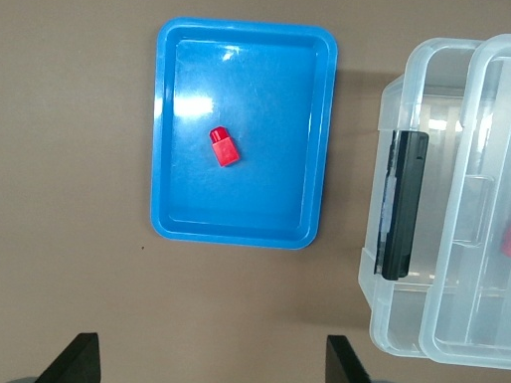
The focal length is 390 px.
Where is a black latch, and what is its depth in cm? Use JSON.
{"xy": [405, 203], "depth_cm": 44.8}
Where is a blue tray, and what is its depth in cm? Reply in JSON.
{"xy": [157, 148], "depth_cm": 59.5}
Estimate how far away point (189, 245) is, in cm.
64.7
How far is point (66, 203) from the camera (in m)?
0.638
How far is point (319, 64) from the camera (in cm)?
57.8
